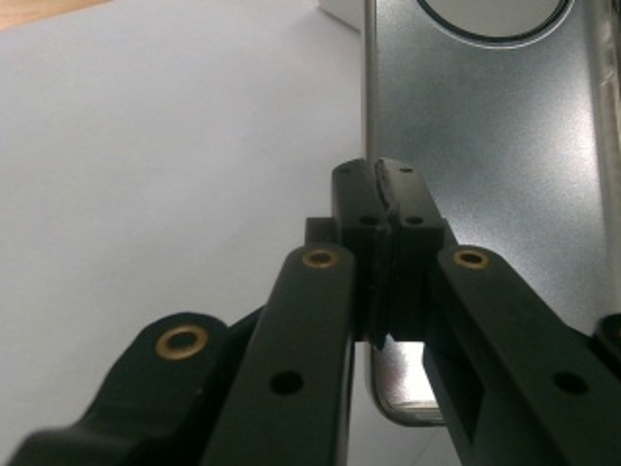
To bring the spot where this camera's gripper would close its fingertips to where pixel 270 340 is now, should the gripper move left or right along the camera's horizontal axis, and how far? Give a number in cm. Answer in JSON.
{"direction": "left", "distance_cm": 1.9}

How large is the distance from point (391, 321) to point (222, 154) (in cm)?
20.4

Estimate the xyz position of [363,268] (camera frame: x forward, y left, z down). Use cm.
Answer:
(8.7, -1.1, 0.7)

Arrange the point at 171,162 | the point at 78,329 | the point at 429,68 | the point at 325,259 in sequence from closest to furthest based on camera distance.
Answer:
the point at 325,259
the point at 429,68
the point at 78,329
the point at 171,162

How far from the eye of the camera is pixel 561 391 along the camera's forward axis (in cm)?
4.8

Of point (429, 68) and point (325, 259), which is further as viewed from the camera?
point (429, 68)

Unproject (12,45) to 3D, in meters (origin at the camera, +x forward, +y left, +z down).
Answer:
(0.315, 0.211, -0.133)

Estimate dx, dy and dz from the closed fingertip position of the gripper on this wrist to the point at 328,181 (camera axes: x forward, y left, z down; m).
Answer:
(0.153, 0.002, -0.027)

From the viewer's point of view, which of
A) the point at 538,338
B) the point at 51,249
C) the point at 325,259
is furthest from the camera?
the point at 51,249

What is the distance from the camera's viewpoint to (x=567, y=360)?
53mm

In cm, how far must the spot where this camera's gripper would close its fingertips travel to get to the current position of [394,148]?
4.5

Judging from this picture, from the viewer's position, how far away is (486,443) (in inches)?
2.36

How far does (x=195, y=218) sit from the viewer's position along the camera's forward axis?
0.24 meters

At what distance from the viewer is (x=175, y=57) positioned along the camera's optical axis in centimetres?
32.5

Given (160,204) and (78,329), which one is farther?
(160,204)

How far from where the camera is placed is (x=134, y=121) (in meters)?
0.28

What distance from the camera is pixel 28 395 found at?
0.582 feet

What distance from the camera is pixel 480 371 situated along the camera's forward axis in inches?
2.31

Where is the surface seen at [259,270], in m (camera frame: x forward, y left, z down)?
(0.219, 0.026, 0.019)

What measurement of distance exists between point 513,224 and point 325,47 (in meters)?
0.27

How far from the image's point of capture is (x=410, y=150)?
0.14 metres

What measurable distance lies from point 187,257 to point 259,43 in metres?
0.21

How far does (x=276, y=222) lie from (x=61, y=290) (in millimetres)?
108

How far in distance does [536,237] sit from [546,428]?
0.330 ft

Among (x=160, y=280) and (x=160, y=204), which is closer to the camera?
(x=160, y=280)

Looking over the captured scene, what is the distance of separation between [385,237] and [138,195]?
19.4 centimetres

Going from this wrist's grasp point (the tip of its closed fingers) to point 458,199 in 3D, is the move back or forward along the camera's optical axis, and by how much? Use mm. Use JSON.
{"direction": "forward", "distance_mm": 32}
